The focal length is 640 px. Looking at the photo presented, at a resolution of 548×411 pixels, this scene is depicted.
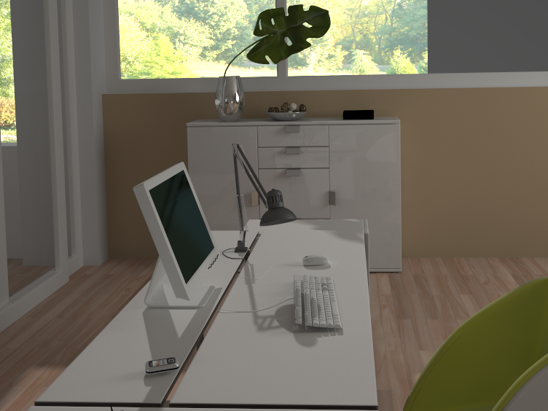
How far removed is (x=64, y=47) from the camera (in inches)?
184

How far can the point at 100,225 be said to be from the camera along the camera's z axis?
511 centimetres

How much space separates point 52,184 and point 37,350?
127cm

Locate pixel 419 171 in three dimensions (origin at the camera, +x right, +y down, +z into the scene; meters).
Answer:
(1.11, -0.25, 4.85)

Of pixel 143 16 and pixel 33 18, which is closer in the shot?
pixel 33 18

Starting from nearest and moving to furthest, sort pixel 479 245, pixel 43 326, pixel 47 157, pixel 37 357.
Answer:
pixel 37 357
pixel 43 326
pixel 47 157
pixel 479 245

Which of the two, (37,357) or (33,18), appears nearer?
(37,357)

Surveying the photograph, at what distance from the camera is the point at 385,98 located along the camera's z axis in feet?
15.6

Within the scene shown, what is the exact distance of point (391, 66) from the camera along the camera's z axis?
482 cm

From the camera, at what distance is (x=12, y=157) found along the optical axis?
12.9 feet

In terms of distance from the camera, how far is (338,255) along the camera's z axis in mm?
2684

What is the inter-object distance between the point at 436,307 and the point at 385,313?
329mm

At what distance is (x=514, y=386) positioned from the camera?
1641 mm

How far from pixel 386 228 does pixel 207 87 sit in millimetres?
1764

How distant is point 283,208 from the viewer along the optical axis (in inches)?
93.3

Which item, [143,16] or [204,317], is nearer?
[204,317]

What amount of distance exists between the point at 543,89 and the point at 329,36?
1.67m

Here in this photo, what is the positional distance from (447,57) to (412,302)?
1.91 meters

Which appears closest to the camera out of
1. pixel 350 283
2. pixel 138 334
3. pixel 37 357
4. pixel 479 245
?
pixel 138 334

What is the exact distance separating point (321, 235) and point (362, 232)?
0.20 m

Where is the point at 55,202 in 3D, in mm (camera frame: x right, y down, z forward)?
(-1494, -27, 4530)

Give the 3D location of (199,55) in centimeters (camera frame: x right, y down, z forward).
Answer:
(-59, -117, 497)

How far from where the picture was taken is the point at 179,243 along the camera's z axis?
2099mm
